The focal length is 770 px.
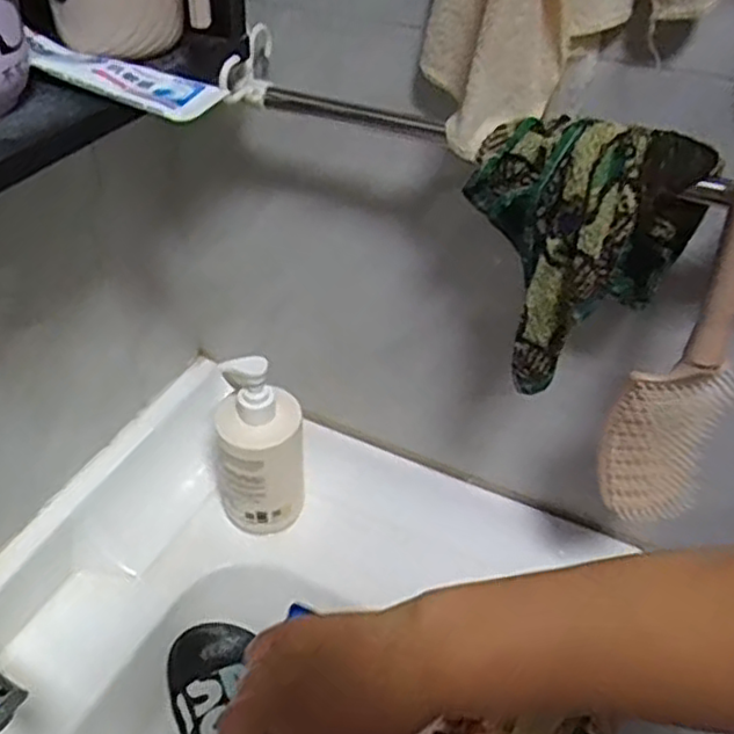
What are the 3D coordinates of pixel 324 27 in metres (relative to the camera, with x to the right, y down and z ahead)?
(-0.031, -0.242, 0.536)

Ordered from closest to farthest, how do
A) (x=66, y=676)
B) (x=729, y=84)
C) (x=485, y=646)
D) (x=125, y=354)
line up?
(x=485, y=646) → (x=729, y=84) → (x=66, y=676) → (x=125, y=354)

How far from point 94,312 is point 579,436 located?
0.436 m

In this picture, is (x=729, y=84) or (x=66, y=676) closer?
(x=729, y=84)

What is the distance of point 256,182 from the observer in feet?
2.214

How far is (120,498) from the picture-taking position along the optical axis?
2.332ft

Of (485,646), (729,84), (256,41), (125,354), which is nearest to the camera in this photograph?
(485,646)

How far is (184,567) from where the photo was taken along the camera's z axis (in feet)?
2.342

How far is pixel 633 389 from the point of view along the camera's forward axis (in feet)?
1.628

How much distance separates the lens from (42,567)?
647mm

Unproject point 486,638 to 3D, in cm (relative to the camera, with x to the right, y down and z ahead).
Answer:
(5.9, 13.5, 39.7)

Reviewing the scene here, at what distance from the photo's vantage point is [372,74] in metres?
0.534

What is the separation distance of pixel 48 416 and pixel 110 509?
102 mm

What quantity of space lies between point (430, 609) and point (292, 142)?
389mm

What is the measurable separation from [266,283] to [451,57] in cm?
30.7

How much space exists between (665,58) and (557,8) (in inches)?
2.83

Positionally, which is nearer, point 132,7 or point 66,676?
point 132,7

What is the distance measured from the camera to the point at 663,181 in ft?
1.387

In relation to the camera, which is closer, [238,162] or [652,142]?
[652,142]

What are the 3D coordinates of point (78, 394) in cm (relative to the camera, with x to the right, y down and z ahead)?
(-26.6, 2.6, 69.7)

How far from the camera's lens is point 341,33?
53.1 centimetres

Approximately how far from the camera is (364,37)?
0.522 metres
